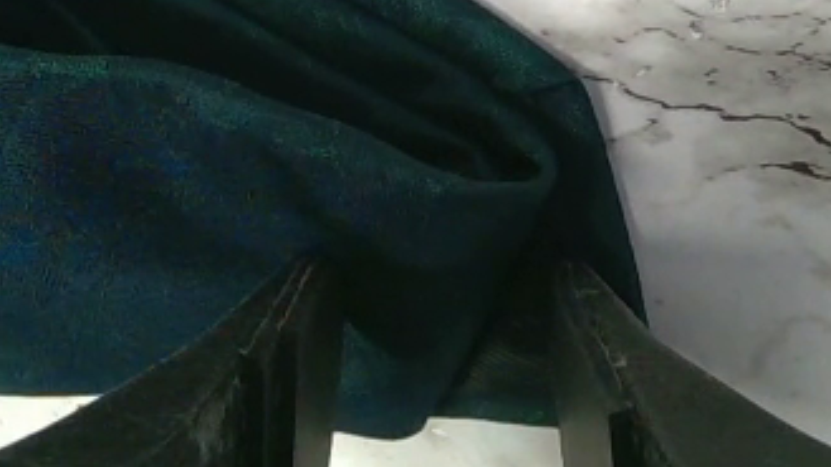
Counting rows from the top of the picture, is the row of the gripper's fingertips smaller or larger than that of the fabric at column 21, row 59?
larger
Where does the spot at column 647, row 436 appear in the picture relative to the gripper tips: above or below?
below
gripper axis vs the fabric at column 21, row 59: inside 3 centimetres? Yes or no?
no
